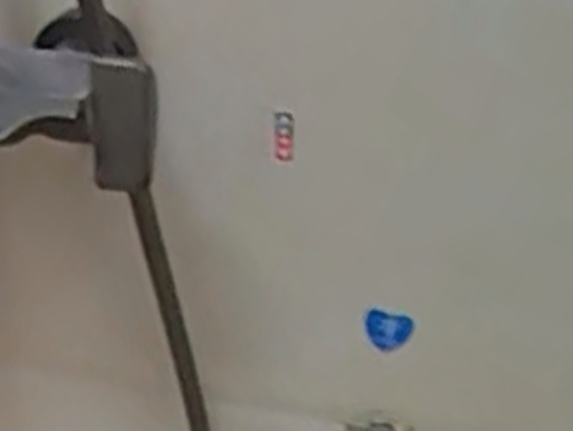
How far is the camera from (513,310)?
0.667m

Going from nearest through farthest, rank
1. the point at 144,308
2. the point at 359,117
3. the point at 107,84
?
the point at 107,84
the point at 359,117
the point at 144,308

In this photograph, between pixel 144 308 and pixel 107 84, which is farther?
pixel 144 308

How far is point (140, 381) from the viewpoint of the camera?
29.25 inches

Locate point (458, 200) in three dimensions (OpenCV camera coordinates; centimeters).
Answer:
(9.4, -0.8, 62.5)

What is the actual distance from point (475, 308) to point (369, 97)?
14.6 cm

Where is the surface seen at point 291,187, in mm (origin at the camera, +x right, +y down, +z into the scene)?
(3, -16, 659)

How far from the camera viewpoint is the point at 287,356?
71.3 cm

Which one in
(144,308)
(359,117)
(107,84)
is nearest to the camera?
(107,84)

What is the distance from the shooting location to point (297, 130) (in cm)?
64.2

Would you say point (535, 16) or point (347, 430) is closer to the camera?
point (535, 16)

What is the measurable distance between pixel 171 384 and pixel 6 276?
0.433ft

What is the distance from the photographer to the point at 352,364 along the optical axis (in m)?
0.707

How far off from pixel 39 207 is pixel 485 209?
272 millimetres

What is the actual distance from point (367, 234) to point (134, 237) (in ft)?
0.461

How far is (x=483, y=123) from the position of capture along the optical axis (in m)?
0.593

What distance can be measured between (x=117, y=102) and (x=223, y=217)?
0.141 metres

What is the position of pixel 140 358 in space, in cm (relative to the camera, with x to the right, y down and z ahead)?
(-9.7, 9.5, 73.1)

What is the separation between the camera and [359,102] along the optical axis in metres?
0.626

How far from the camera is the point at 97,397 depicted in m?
0.761

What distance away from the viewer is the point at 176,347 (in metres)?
0.720

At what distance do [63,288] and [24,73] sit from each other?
19.7 cm

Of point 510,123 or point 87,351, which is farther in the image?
point 87,351
